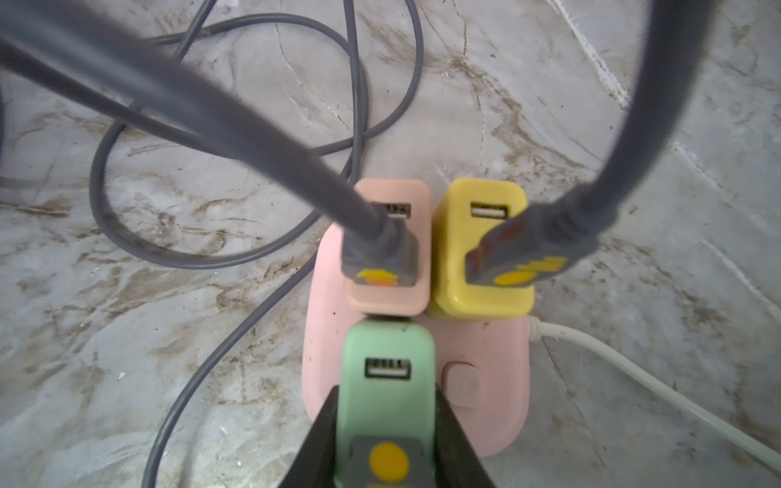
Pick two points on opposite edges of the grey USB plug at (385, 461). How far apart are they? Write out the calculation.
Actual size ≈ 1.9 cm
Opposite edges: (347, 461), (429, 461)
Apparent size = 429 - 347 = 82 px
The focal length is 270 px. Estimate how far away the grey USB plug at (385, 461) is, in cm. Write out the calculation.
Depth = focal length * actual size / apparent size = 270 * 1.9 / 82 = 6.3 cm
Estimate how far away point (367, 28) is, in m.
0.199
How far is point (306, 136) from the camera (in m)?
0.177
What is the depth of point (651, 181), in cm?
16.9
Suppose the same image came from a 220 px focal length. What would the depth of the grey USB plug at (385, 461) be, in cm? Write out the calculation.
Depth = focal length * actual size / apparent size = 220 * 1.9 / 82 = 5.1 cm
